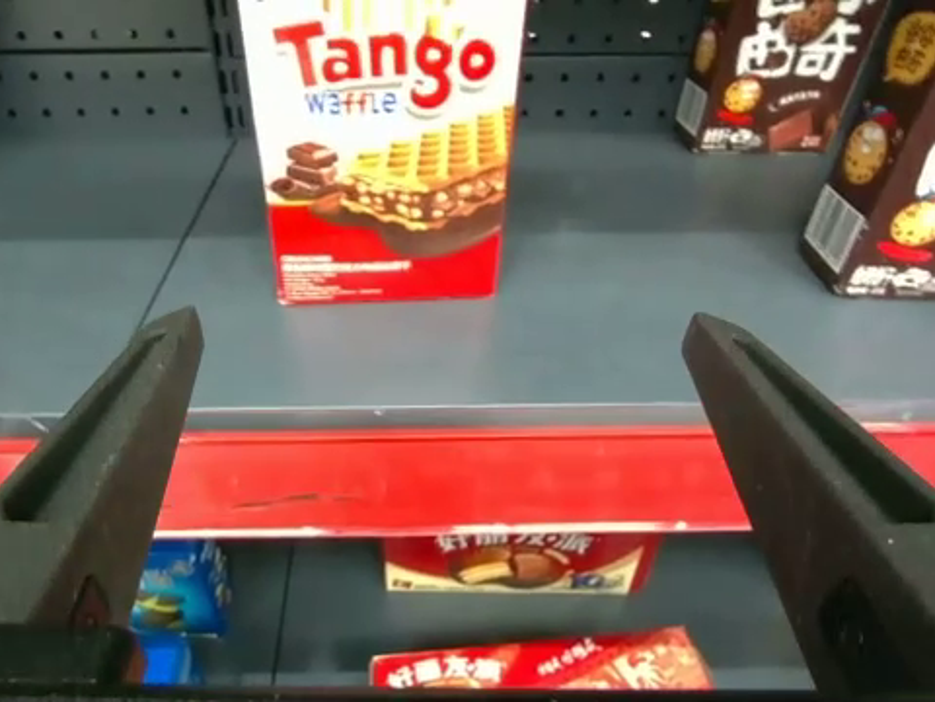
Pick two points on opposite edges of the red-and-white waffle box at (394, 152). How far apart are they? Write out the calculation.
True span: about 9.3 cm
Endpoints: (260, 152), (511, 152)
Span in the image = 511 - 260 = 251 px
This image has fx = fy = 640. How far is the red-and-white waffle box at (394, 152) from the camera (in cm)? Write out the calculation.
Depth = focal length * true span / span in the image = 640 * 9.3 / 251 = 23.7 cm
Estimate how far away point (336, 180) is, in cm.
24.0
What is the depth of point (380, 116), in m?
0.23
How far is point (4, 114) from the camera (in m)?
0.43
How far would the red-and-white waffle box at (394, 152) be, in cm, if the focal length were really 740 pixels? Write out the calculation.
Depth = focal length * true span / span in the image = 740 * 9.3 / 251 = 27.4 cm
